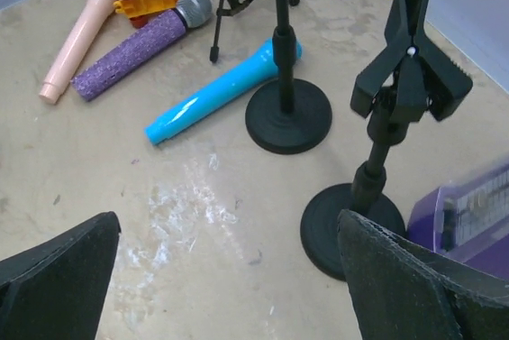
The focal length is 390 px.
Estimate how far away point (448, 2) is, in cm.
53.8
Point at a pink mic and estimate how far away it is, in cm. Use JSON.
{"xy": [98, 9], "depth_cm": 61.3}
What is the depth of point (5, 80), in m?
0.62
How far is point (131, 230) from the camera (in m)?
0.47
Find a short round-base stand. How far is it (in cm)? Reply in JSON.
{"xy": [286, 133], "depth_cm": 47.9}
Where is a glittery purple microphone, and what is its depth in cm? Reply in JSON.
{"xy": [167, 27], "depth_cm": 56.6}
